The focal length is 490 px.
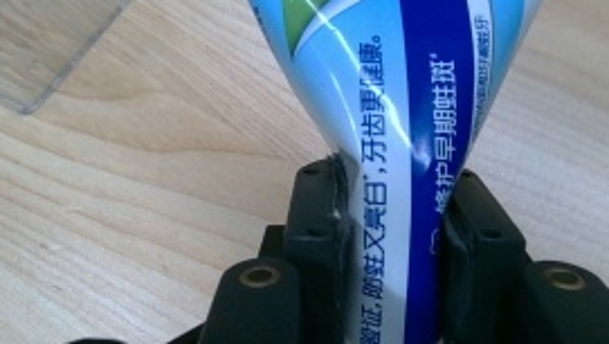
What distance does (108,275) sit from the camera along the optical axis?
17.8cm

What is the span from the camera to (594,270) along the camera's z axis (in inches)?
6.03

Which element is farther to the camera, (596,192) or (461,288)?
(596,192)

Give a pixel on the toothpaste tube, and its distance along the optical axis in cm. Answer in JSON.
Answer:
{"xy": [407, 118], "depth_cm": 7.5}

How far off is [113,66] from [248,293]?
157 millimetres

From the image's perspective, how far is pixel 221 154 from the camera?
183 mm

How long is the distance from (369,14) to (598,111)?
131 millimetres

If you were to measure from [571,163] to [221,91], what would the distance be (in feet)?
0.425

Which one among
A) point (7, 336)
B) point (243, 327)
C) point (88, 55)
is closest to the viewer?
point (243, 327)

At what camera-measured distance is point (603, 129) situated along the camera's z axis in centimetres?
16.4

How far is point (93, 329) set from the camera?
17.5cm

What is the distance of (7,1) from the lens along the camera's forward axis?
0.160m

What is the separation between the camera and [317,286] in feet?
0.250

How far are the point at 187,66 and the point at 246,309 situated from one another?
5.76 inches

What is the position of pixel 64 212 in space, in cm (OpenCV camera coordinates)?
(-8.8, 1.5, 18.7)

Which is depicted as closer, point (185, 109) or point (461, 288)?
point (461, 288)

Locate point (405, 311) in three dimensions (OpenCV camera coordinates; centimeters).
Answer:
(1.7, 2.3, 8.0)

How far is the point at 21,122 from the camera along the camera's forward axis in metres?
0.199
